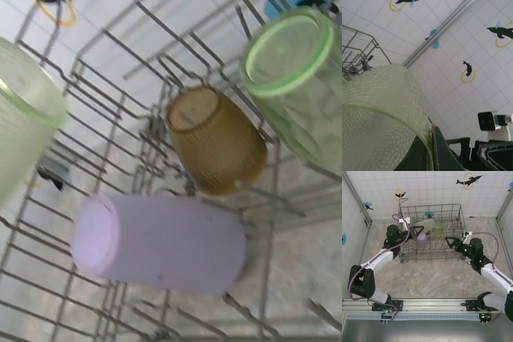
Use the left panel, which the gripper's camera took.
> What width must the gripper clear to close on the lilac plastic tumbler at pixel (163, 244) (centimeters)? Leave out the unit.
7.2
